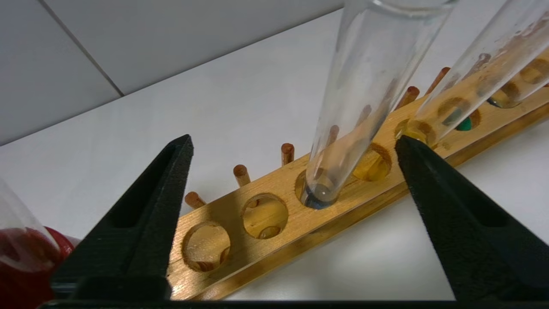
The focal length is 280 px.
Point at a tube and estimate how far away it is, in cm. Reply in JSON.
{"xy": [511, 41], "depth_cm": 8.8}
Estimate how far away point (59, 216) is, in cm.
23.1
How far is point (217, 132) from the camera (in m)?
0.258
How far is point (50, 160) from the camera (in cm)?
25.7
